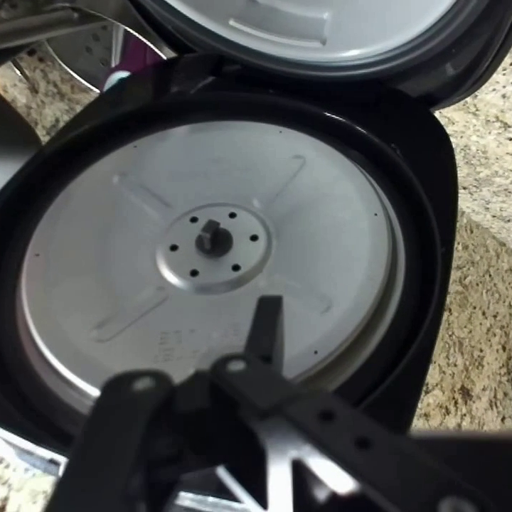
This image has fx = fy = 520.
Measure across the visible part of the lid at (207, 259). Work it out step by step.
True size ≈ 17.7 cm
Edges: (20, 276), (401, 242)
Apparent size = √((401 - 20)² + (276 - 242)²) = 383 px
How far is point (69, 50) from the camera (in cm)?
44.0
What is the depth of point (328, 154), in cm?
28.5
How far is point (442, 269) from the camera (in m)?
0.239
